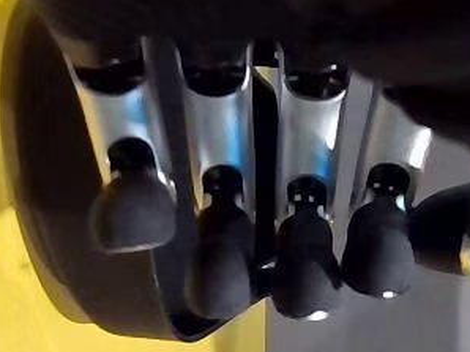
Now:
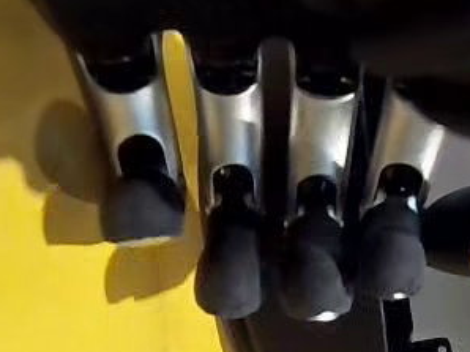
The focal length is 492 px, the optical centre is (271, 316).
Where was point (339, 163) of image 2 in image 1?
moved
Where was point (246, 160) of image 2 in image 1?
moved
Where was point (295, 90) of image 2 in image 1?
on the gripper
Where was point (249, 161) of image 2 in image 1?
moved
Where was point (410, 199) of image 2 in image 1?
on the gripper
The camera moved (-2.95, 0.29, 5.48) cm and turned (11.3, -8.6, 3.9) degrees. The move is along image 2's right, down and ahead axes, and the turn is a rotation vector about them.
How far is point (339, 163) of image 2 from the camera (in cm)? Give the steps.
In image 1: it moved, so can't triangulate
Depth ~ 10.4 cm
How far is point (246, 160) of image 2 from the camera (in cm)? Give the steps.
In image 1: it moved, so can't triangulate
Depth ~ 10.4 cm
